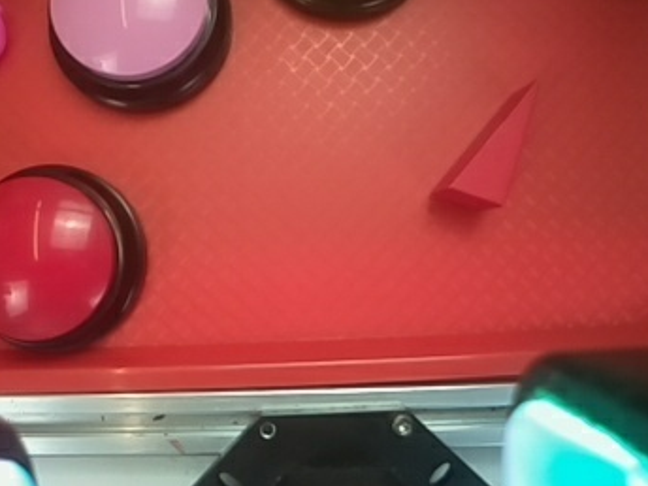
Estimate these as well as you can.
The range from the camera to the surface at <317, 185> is 12in.
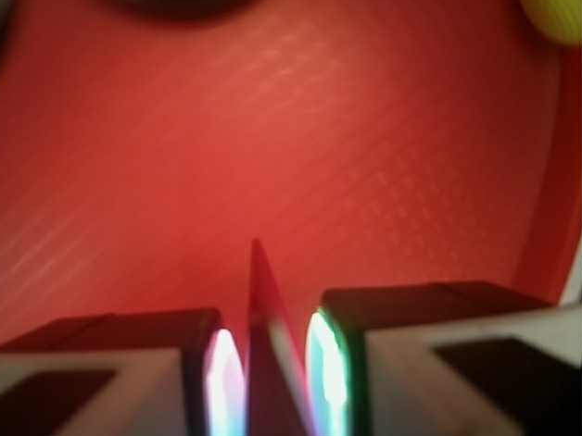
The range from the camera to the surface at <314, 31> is 4in.
